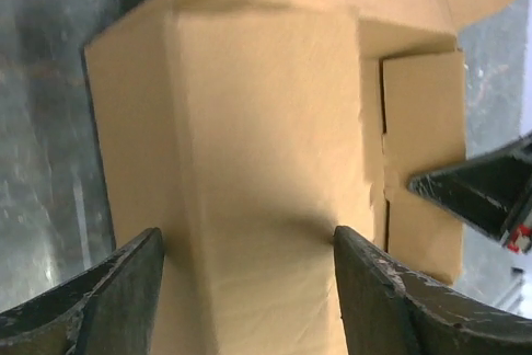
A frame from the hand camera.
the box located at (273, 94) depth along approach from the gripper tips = 0.030 meters
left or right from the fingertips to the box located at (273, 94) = Right
